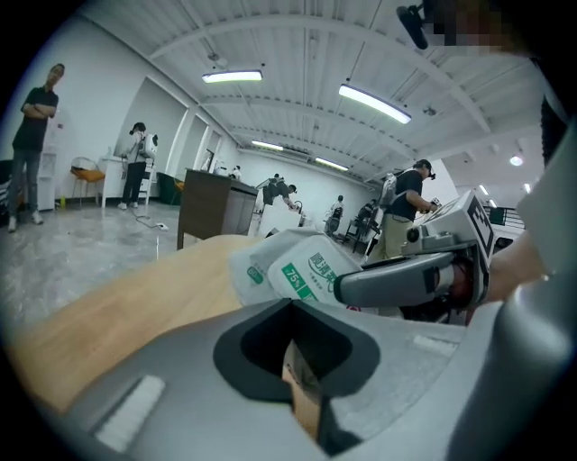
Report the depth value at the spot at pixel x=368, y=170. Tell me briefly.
About 4.10 meters.
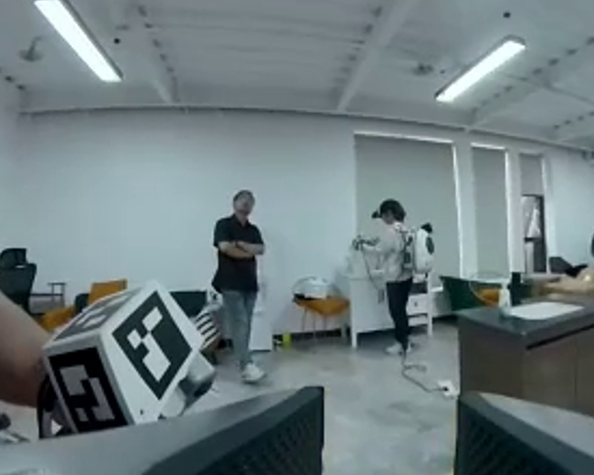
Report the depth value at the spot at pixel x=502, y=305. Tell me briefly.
About 1.28 meters.
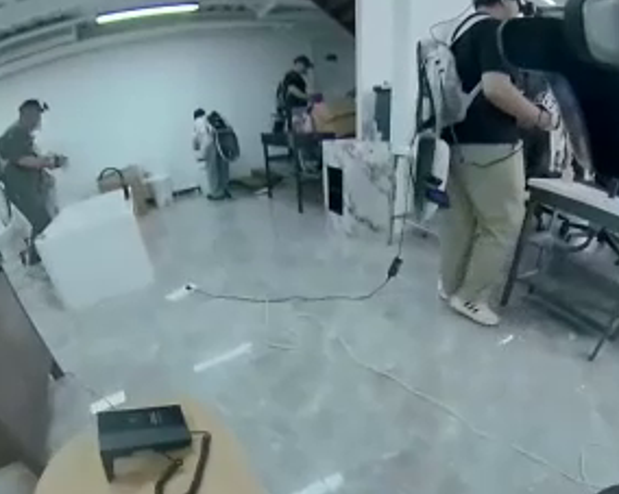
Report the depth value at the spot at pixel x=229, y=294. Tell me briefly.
About 2.19 meters.
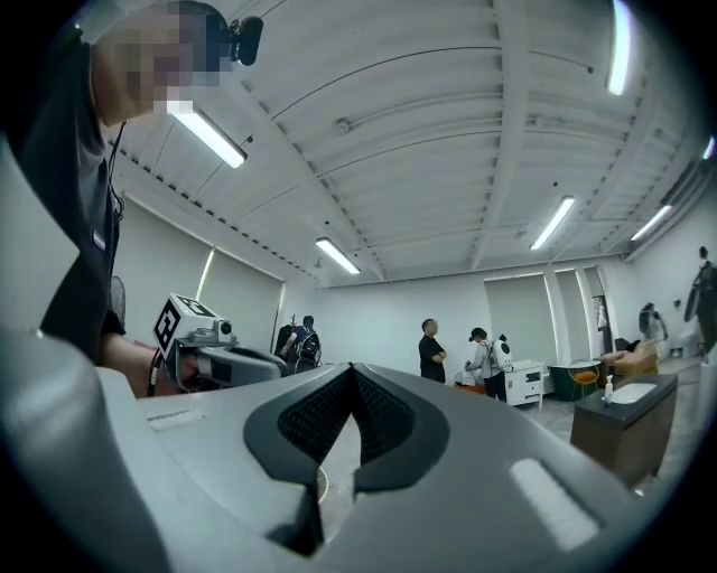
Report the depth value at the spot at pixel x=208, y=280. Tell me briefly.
About 2.28 meters.
